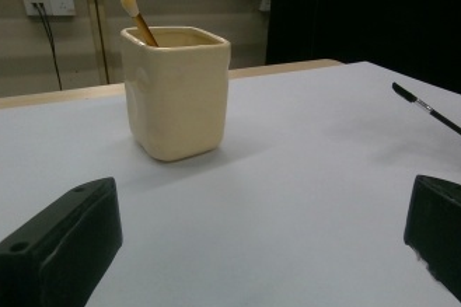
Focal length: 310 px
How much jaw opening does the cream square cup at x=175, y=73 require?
Maybe 97 millimetres.
